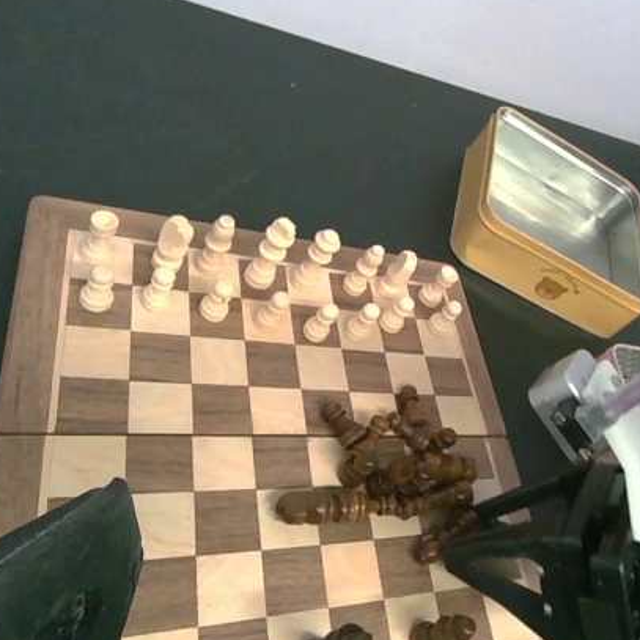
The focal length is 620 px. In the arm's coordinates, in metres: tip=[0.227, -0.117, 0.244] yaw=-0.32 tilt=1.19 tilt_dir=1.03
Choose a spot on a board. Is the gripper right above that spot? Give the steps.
Board: at (178, 403)
Spot straight below the gripper: below the picture
Offset right in the picture ≈ -0.019 m
Offset up in the picture ≈ 0.128 m
Picture right, in the arm's axes = (cos(yaw), sin(yaw)) = (cos(-0.32), sin(-0.32)) = (0.949, -0.315)
Picture up, in the arm's axes = (-sin(yaw), cos(yaw)) = (0.315, 0.949)
Move = offset right × picture right + offset up × picture up = -0.019 × (0.949, -0.315) + 0.128 × (0.315, 0.949) = (0.022, 0.127) m
Target = tip + move = (0.227, -0.117) + (0.022, 0.127) = (0.249, 0.010) m
Distance to move = √(0.022² + 0.127²) = 0.129 m
Lined up (within 0.02 m)? 0.129 ≥ 0.02, so no
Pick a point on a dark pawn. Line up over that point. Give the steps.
Dark pawn: at (437, 637)
Spot straight below the gripper: below the picture
Offset right in the picture ≈ 0.121 m
Offset up in the picture ≈ 0.031 m
Picture right, in the arm's axes = (cos(yaw), sin(yaw)) = (cos(-0.32), sin(-0.32)) = (0.949, -0.315)
Picture up, in the arm's axes = (-sin(yaw), cos(yaw)) = (0.315, 0.949)
Move = offset right × picture right + offset up × picture up = 0.121 × (0.949, -0.315) + 0.031 × (0.315, 0.949) = (0.125, -0.009) m
Target = tip + move = (0.227, -0.117) + (0.125, -0.009) = (0.352, -0.126) m
Distance to move = √(0.125² + (-0.009)²) = 0.125 m
Lined up before the move (within 0.02 m)? 0.125 ≥ 0.02, so no
